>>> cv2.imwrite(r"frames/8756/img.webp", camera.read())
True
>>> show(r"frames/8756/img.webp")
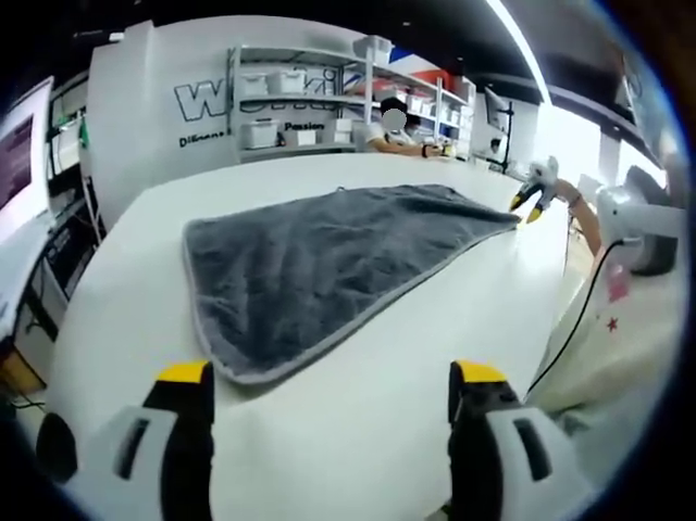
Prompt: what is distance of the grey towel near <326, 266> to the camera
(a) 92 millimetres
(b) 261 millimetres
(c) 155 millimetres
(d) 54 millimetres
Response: b

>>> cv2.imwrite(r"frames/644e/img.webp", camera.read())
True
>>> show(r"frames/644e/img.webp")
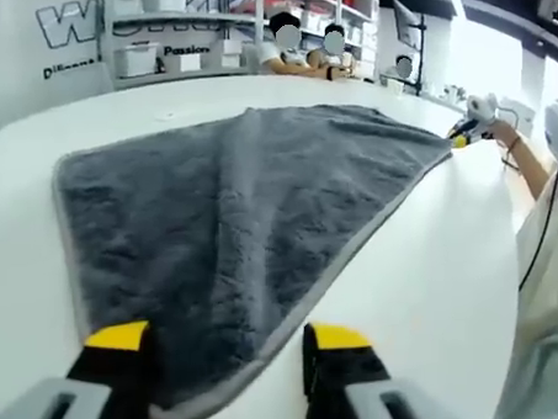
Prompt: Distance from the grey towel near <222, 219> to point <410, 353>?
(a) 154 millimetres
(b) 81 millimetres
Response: a

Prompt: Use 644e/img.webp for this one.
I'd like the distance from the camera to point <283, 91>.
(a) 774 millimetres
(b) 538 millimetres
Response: a

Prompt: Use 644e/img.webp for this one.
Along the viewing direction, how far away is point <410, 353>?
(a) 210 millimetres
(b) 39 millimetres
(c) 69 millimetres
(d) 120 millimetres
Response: d

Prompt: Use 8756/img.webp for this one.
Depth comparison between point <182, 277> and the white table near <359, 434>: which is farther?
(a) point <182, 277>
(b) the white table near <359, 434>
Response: a

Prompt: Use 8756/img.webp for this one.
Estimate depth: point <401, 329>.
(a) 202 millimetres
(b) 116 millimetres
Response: a

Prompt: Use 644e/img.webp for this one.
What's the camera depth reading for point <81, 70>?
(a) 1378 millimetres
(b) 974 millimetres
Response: a

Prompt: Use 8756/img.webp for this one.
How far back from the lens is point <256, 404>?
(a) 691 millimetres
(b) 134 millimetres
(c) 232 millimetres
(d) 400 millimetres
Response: b

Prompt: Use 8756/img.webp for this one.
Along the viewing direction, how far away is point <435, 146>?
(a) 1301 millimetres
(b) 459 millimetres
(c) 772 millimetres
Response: a

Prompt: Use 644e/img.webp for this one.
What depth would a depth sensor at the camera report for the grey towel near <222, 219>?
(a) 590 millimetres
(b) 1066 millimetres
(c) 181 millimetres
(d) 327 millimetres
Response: c

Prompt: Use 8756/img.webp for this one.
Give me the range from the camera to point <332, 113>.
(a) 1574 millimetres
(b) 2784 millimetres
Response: b

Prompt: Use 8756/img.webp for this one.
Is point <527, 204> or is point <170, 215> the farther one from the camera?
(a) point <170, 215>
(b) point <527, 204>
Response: b

